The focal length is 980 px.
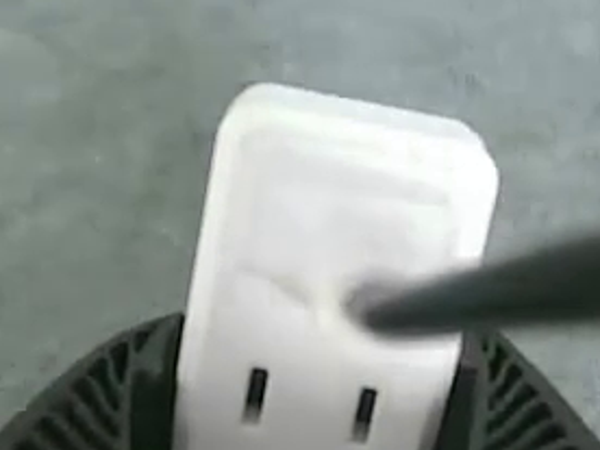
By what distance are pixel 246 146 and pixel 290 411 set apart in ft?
0.107

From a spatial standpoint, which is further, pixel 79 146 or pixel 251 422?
pixel 79 146

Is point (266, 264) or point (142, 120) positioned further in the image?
point (142, 120)

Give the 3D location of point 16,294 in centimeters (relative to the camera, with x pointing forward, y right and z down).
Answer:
(26.3, -7.4, 1.8)

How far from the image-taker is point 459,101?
0.296 metres

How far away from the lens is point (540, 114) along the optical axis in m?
0.297

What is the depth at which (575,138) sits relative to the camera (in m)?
0.295

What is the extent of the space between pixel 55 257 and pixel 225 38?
8.3 centimetres

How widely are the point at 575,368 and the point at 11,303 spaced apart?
0.496ft

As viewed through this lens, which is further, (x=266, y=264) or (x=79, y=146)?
(x=79, y=146)

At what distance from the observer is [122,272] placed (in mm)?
268

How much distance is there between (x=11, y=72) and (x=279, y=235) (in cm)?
19.7

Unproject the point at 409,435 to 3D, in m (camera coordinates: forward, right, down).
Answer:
(0.118, 0.013, 0.025)

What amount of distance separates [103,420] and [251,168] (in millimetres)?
31

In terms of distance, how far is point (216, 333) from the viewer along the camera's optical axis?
0.117 meters

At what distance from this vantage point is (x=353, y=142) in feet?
0.360

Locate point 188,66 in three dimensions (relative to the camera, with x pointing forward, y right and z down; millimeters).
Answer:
(292, -33, -47)

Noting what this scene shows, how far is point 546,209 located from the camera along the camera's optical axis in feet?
0.934

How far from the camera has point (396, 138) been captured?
0.110m

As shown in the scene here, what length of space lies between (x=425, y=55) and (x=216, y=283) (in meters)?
0.201

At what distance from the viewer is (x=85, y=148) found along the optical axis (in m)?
0.280
